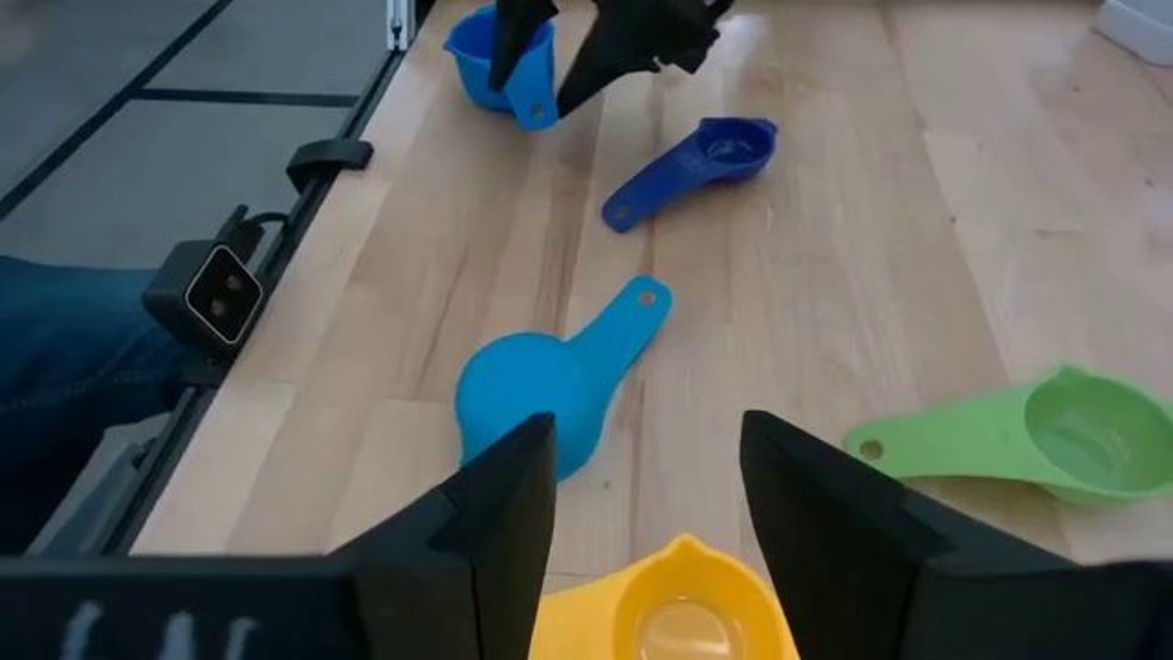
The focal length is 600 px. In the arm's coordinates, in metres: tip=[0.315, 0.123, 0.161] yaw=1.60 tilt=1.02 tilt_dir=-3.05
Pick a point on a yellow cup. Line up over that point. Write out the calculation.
Yellow cup: at (686, 607)
Spot straight below the gripper: (653, 624)
Offset right in the picture ≈ 0.014 m
Offset up in the picture ≈ 0.007 m
Picture right, in the arm's axes = (cos(yaw), sin(yaw)) = (cos(1.60), sin(1.60)) = (-0.029, 1.000)
Picture up, in the arm's axes = (-sin(yaw), cos(yaw)) = (-1.000, -0.029)
Move = offset right × picture right + offset up × picture up = 0.014 × (-0.029, 1.000) + 0.007 × (-1.000, -0.029) = (-0.007, 0.014) m
Goal = tip + move = (0.315, 0.123) + (-0.007, 0.014) = (0.308, 0.137) m
Length of the move = √((-0.007)² + 0.014²) = 0.016 m
Lined up already (within 0.02 m)? 0.016 < 0.02, so yes
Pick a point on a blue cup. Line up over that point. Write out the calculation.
Blue cup: at (526, 99)
Spot straight below the gripper: (653, 624)
Offset right in the picture ≈ -0.063 m
Offset up in the picture ≈ 0.319 m
Picture right, in the arm's axes = (cos(yaw), sin(yaw)) = (cos(1.60), sin(1.60)) = (-0.029, 1.000)
Picture up, in the arm's axes = (-sin(yaw), cos(yaw)) = (-1.000, -0.029)
Move = offset right × picture right + offset up × picture up = -0.063 × (-0.029, 1.000) + 0.319 × (-1.000, -0.029) = (-0.317, -0.072) m
Goal = tip + move = (0.315, 0.123) + (-0.317, -0.072) = (-0.002, 0.051) m
Length of the move = √((-0.317)² + (-0.072)²) = 0.325 m
Lined up already (within 0.02 m)? 0.325 ≥ 0.02, so no
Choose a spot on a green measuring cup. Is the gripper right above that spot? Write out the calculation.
Green measuring cup: at (1069, 431)
Spot straight below the gripper: (653, 624)
Offset right in the picture ≈ 0.193 m
Offset up in the picture ≈ 0.076 m
Picture right, in the arm's axes = (cos(yaw), sin(yaw)) = (cos(1.60), sin(1.60)) = (-0.029, 1.000)
Picture up, in the arm's axes = (-sin(yaw), cos(yaw)) = (-1.000, -0.029)
Move = offset right × picture right + offset up × picture up = 0.193 × (-0.029, 1.000) + 0.076 × (-1.000, -0.029) = (-0.082, 0.191) m
Goal = tip + move = (0.315, 0.123) + (-0.082, 0.191) = (0.233, 0.314) m
Length of the move = √((-0.082)² + 0.191²) = 0.208 m
Lined up (within 0.02 m)? 0.208 ≥ 0.02, so no
